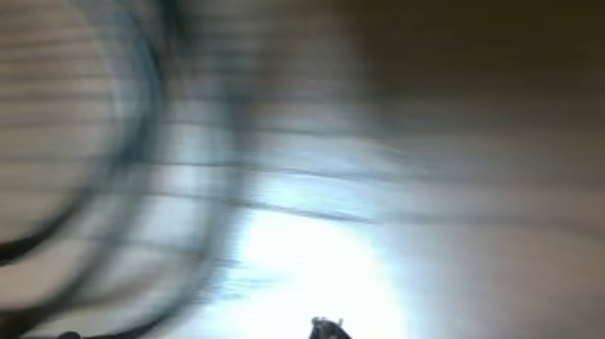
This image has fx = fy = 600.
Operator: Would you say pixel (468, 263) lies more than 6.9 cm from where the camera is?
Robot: yes
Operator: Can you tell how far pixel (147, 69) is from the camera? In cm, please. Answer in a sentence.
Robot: The estimated depth of pixel (147, 69) from the camera is 12.9 cm.
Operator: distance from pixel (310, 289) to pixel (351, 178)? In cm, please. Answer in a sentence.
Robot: Measured in 3D, the distance from pixel (310, 289) to pixel (351, 178) is 3.0 cm.
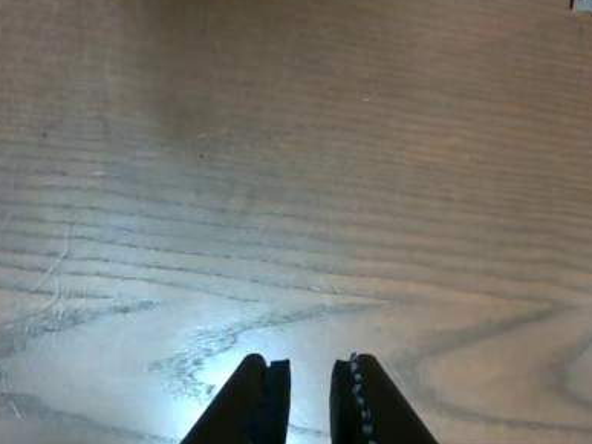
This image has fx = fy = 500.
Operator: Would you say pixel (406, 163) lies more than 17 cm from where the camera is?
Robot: yes
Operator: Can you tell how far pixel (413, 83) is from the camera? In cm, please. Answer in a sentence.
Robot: The estimated depth of pixel (413, 83) from the camera is 22.7 cm.
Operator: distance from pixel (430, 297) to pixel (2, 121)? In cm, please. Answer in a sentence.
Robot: Measured in 3D, the distance from pixel (430, 297) to pixel (2, 121) is 20.9 cm.
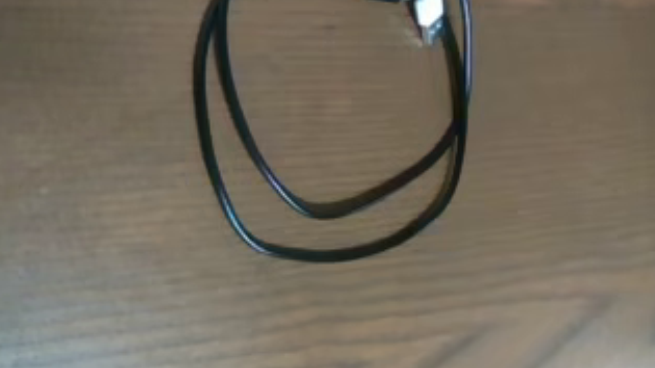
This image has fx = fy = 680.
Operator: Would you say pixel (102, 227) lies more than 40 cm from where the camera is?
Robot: no
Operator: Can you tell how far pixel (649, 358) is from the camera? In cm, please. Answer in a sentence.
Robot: The estimated depth of pixel (649, 358) from the camera is 44.5 cm.
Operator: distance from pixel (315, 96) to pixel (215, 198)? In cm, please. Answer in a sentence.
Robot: Measured in 3D, the distance from pixel (315, 96) to pixel (215, 198) is 7.1 cm.
